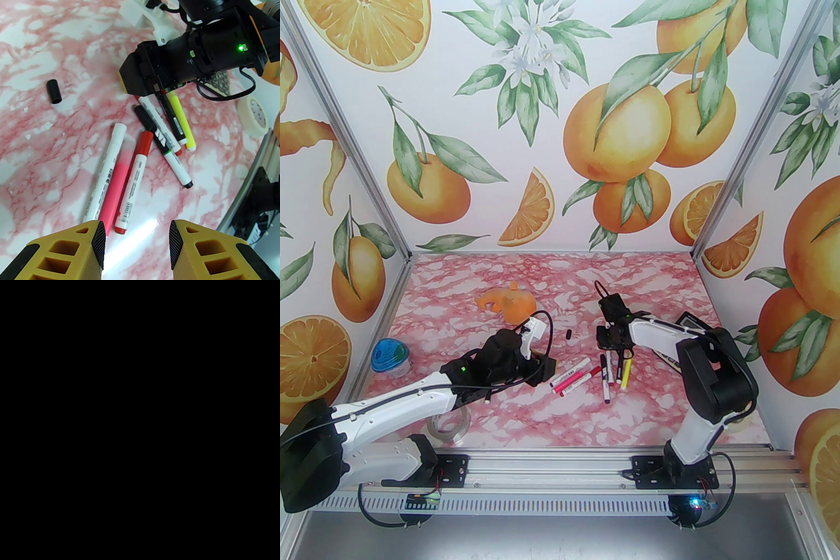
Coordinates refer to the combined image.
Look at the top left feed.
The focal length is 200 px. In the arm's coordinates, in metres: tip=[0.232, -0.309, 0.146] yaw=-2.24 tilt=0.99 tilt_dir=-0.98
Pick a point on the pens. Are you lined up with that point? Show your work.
Pens: pixel (134, 176)
Going straight down, the gripper lands at: (74, 218)
Offset right in the image ≈ 0.069 m
Offset up in the image ≈ 0.056 m
Image right, in the arm's axes = (cos(yaw), sin(yaw)) = (cos(-2.24), sin(-2.24)) = (-0.620, -0.784)
Image up, in the arm's axes = (-sin(yaw), cos(yaw)) = (0.784, -0.620)
Move = offset right × image right + offset up × image up = 0.069 × (-0.620, -0.784) + 0.056 × (0.784, -0.620) = (0.001, -0.089) m
New position = tip + move = (0.232, -0.309) + (0.001, -0.089) = (0.233, -0.398) m
Length of the move = √(0.001² + (-0.089)²) = 0.089 m
Lined up (within 0.02 m)? 0.089 ≥ 0.02, so no
